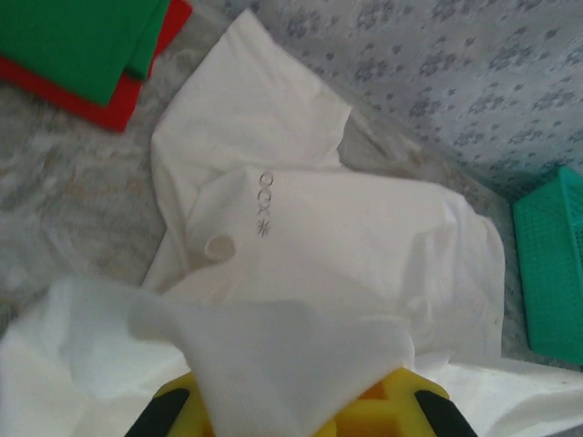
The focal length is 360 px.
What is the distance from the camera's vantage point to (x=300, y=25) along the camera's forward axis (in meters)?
0.44

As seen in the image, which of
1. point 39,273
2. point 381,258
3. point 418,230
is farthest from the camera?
point 418,230

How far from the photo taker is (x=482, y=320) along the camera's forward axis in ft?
1.81

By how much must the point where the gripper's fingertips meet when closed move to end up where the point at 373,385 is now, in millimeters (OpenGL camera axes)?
(14, 3, 24)

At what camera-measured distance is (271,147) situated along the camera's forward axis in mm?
406

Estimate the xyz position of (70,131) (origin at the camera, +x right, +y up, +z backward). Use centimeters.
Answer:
(-18.6, 7.2, -29.2)

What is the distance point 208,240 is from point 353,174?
20.7 centimetres

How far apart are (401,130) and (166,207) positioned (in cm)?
40.0

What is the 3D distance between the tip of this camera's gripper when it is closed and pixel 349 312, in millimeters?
327

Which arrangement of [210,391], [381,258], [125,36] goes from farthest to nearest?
[381,258] > [125,36] > [210,391]

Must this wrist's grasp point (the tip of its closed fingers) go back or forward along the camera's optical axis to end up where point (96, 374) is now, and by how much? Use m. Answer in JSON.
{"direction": "forward", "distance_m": 0.121}

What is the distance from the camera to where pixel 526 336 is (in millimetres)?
617

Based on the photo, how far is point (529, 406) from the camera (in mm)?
374

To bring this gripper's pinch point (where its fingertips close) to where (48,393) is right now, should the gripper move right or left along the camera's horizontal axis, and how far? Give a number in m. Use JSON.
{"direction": "left", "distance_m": 0.153}

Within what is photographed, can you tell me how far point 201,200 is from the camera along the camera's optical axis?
340mm

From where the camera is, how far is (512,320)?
0.60 meters

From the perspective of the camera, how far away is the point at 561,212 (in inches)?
23.63

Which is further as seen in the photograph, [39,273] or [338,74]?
[338,74]

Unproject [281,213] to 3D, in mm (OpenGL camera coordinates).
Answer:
(-16, 6, -387)

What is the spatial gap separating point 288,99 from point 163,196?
20.3 cm

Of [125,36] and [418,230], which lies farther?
[418,230]

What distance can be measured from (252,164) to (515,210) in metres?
0.57

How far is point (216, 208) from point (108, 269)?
0.354 ft

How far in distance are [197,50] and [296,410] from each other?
402 millimetres

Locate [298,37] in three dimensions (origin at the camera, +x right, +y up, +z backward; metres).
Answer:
(0.003, 0.235, -0.461)

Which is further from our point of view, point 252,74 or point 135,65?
point 252,74

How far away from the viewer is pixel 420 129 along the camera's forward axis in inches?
23.68
